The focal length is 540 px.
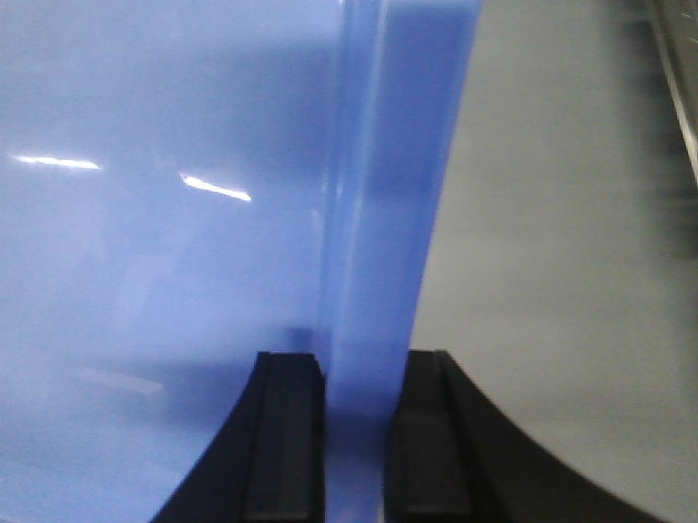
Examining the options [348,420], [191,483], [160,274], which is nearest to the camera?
[191,483]

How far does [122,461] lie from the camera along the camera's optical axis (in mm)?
166

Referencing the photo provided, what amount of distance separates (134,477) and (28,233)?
0.081m

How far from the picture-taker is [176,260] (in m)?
0.160

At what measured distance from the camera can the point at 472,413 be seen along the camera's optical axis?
0.083m

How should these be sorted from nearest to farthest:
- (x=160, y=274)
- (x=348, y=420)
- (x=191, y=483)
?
(x=191, y=483) < (x=348, y=420) < (x=160, y=274)

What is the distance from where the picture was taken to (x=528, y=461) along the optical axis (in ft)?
0.236

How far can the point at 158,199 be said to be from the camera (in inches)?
6.31

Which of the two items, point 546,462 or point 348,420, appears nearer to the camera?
point 546,462

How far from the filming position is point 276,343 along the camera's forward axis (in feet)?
0.526

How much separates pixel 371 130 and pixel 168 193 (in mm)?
95

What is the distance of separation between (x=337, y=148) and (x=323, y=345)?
0.058 m

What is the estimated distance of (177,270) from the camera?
160 millimetres

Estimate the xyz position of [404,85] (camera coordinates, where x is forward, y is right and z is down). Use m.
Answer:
(0.080, 0.008, -0.024)

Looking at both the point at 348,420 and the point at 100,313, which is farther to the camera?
the point at 100,313

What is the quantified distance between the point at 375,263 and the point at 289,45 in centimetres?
10.3

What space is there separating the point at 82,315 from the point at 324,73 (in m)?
0.103

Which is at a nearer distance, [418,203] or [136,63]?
[418,203]

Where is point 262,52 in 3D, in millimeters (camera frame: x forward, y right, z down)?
(166, -27, -59)

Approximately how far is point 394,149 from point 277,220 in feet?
0.274

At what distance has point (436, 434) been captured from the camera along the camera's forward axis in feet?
0.273

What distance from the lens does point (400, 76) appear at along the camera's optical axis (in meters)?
0.080

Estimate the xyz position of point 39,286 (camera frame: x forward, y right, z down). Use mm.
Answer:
(161, -92, 13)
